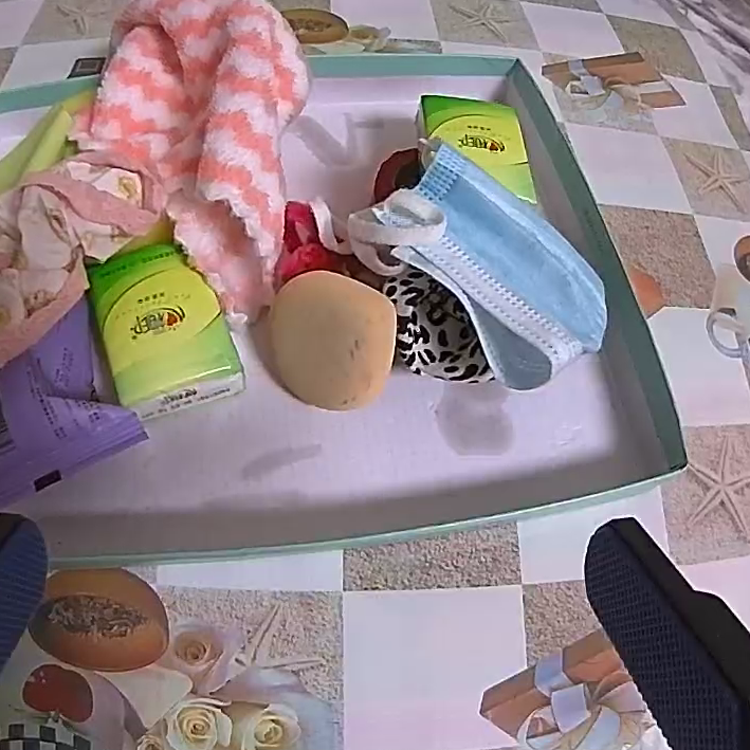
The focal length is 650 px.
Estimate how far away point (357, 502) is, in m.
0.230
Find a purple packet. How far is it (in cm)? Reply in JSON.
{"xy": [60, 425], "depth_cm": 20.0}
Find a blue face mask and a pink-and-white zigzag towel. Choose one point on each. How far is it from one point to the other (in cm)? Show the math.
Blue face mask: at (530, 292), depth ≈ 20.9 cm
Pink-and-white zigzag towel: at (178, 49), depth ≈ 25.3 cm
Difference across the image ≈ 16.8 cm
Depth difference = 25.3 - 20.9 = 4.4 cm
Distance = √(difference across the image² + depth difference²) = √(16.8² + 4.4²) = 17.4 cm
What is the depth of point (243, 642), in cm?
20.5
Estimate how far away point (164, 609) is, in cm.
21.0
